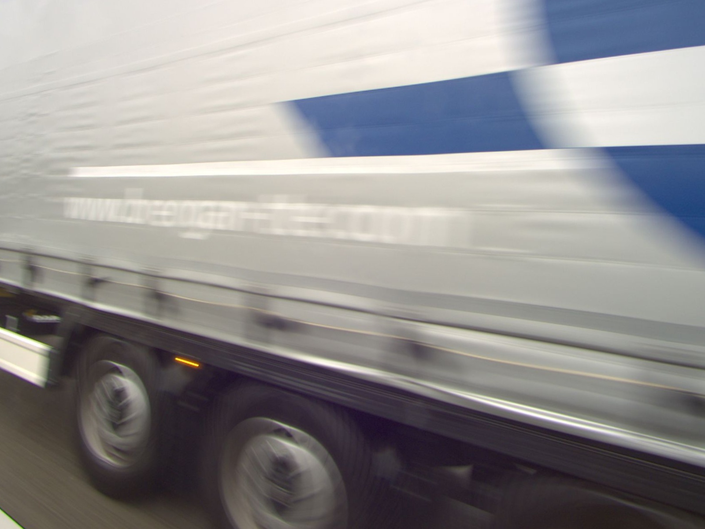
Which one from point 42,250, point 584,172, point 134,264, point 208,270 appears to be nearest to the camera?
point 584,172

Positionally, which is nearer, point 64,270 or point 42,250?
point 64,270

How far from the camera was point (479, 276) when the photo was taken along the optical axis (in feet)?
5.00

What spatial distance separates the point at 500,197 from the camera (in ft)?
4.90

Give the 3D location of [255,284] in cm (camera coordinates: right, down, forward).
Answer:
(-44, 9, 194)

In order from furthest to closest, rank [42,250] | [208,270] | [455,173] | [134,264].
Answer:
[42,250] > [134,264] > [208,270] > [455,173]

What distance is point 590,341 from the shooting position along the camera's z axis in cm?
137

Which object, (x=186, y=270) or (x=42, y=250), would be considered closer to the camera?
(x=186, y=270)

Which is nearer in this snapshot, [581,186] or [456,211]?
[581,186]

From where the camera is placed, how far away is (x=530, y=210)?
1419mm

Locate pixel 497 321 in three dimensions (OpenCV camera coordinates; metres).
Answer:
(0.47, 0.18, 1.43)

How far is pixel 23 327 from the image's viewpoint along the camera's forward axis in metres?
2.62

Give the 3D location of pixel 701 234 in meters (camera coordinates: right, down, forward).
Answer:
(0.98, -0.08, 1.28)

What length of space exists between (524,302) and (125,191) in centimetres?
230

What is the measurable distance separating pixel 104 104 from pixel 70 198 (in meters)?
0.61

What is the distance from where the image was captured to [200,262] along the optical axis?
206 cm

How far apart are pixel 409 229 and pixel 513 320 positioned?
0.49 metres

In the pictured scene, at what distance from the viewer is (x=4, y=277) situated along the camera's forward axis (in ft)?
9.79

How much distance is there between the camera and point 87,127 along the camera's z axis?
9.08 ft

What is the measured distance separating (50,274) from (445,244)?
105 inches

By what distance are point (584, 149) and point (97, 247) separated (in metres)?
2.57

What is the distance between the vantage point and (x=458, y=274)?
5.19ft

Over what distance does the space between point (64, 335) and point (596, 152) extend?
7.84m
